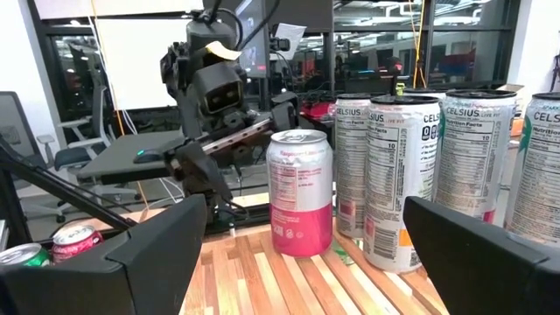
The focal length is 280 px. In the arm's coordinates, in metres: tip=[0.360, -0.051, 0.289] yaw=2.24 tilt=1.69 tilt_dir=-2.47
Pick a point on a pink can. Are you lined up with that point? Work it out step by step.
Pink can: pixel (300, 151)
Going straight down, the gripper lands: below the image
Gap right in the image ≈ 0.002 m
Gap up in the image ≈ 0.158 m
Image right, in the arm's axes = (cos(yaw), sin(yaw)) = (cos(2.24), sin(2.24)) = (-0.620, 0.784)
Image up, in the arm's axes = (-sin(yaw), cos(yaw)) = (-0.784, -0.620)
Move = gap right · image right + gap up · image up = 0.002 · (-0.620, 0.784) + 0.158 · (-0.784, -0.620) = (-0.125, -0.096) m
Target = tip + move = (0.360, -0.051) + (-0.125, -0.096) = (0.235, -0.147) m
Length of the move = √((-0.125)² + (-0.096)²) = 0.158 m
Lined up (within 0.02 m)? 0.158 ≥ 0.02, so no
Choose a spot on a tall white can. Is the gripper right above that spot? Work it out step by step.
Tall white can: pixel (403, 130)
Going straight down, the gripper lands: below the image
Gap right in the image ≈ 0.081 m
Gap up in the image ≈ 0.117 m
Image right, in the arm's axes = (cos(yaw), sin(yaw)) = (cos(2.24), sin(2.24)) = (-0.620, 0.784)
Image up, in the arm's axes = (-sin(yaw), cos(yaw)) = (-0.784, -0.620)
Move = gap right · image right + gap up · image up = 0.081 · (-0.620, 0.784) + 0.117 · (-0.784, -0.620) = (-0.142, -0.009) m
Target = tip + move = (0.360, -0.051) + (-0.142, -0.009) = (0.218, -0.060) m
Length of the move = √((-0.142)² + (-0.009)²) = 0.142 m
Lined up (within 0.02 m)? 0.142 ≥ 0.02, so no
